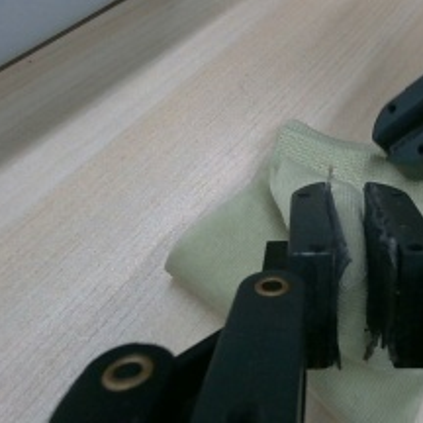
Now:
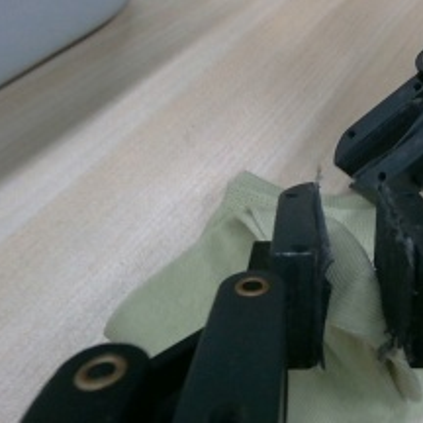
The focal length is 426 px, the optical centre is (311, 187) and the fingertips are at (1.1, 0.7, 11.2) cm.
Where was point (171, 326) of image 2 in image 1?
[227, 259]
